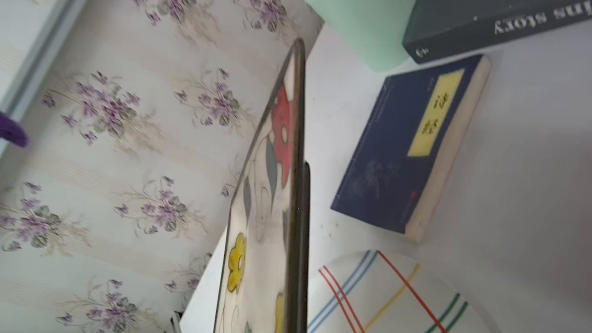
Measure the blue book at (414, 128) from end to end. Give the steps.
Real size ≈ 18.4 cm
Opposite edges: (375, 225), (440, 65)
Size in the image = sqrt((440 - 375)^2 + (225 - 65)^2) = 173 px
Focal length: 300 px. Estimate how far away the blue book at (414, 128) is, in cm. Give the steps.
Distance = focal length * real size / size in the image = 300 * 18.4 / 173 = 31.9 cm
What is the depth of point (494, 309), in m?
0.22
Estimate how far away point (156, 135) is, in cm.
59.0
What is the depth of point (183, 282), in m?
0.67
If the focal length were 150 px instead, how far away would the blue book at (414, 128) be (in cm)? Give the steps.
Distance = focal length * real size / size in the image = 150 * 18.4 / 173 = 16.0 cm
